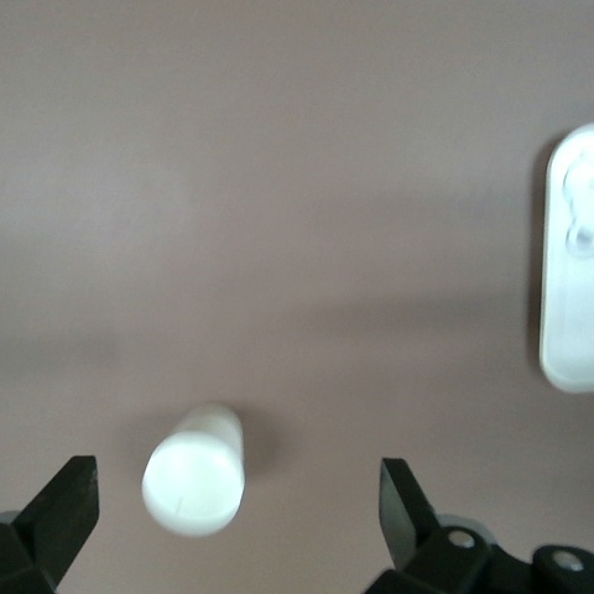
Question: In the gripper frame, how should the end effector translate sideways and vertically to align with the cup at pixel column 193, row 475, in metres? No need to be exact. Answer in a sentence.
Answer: Move 0.05m to the left and 0.09m down.

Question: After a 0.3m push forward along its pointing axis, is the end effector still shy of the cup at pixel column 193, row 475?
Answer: nope

